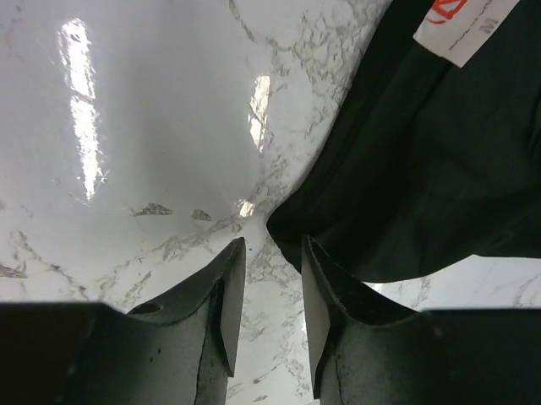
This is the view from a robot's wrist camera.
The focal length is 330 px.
(1) Which way should a virtual pan shift the view, right or left, so that the white neck label at 455,29 drifts toward the centre?
A) left
B) right
Solution: B
(2) With the camera turning rightward, would whatever is at the centre of the current view leave the shot later or earlier than the black fabric at 423,180?
A) later
B) earlier
Solution: B
